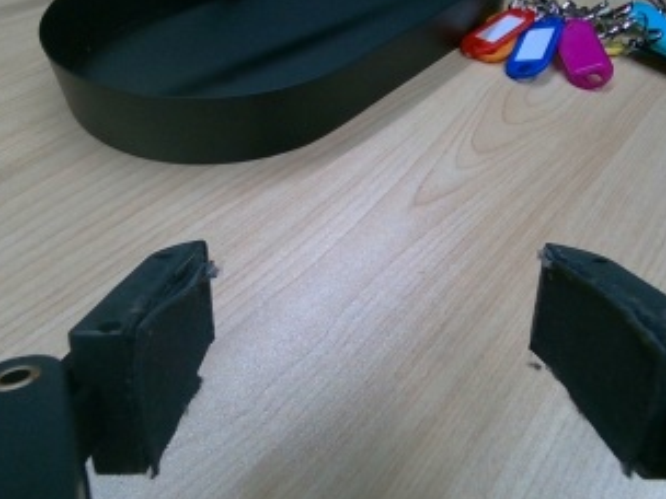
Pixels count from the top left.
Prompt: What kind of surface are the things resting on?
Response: Light wood-grain tabletop

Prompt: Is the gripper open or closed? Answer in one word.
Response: Open

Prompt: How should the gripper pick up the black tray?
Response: Pinch its raised side wall

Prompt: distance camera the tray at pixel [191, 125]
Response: About 18.4 centimeters.

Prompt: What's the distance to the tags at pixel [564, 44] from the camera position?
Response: I'd estimate 26.1 centimeters.

